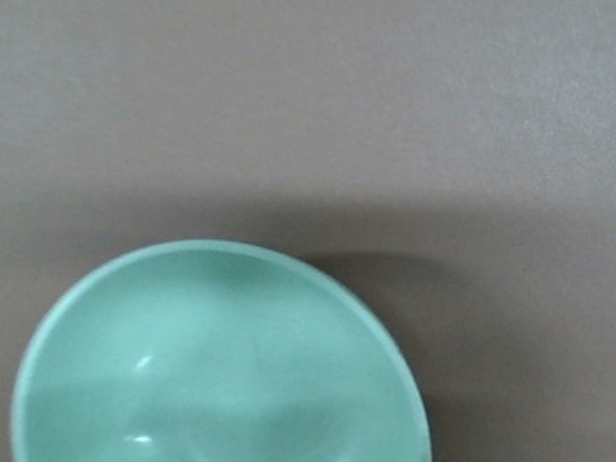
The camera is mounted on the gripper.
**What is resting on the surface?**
A mint-green bowl is resting on the grey-brown surface.

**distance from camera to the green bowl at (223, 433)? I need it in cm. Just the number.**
26.8

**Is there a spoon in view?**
No, there is no spoon in view.

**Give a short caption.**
Mint-green bowl on a plain surface

